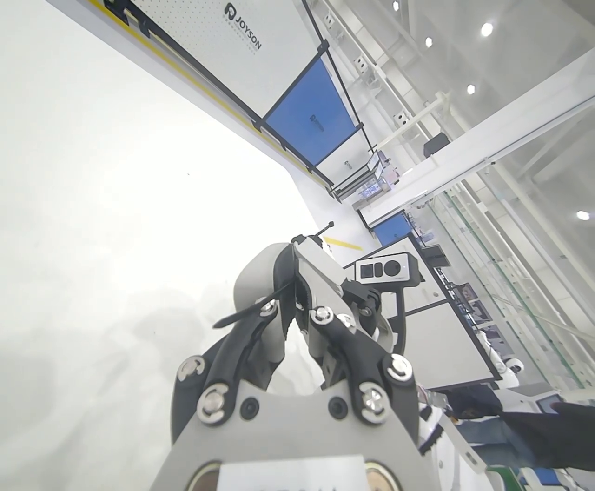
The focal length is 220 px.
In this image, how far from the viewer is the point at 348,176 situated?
12.340 ft

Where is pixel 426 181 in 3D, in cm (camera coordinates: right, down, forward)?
(179.7, -101.3, 279.8)

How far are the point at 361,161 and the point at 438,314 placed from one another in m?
3.394

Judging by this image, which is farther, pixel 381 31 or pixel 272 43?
pixel 381 31

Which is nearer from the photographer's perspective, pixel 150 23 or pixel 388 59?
pixel 150 23

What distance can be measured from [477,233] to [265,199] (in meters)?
5.009

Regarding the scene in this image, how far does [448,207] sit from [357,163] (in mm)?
2098

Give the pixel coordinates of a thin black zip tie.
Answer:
(241,315)

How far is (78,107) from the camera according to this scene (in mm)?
229

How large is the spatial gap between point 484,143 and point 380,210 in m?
1.416

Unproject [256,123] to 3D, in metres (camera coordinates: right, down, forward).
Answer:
(-0.354, -1.435, 2.276)

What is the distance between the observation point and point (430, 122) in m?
3.640

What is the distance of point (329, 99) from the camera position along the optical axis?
7.470ft

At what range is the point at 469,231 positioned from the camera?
4040mm

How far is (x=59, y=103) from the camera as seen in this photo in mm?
213

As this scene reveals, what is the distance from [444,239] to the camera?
4253 millimetres

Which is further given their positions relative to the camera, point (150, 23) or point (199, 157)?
point (150, 23)

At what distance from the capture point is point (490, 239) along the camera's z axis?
3852 mm
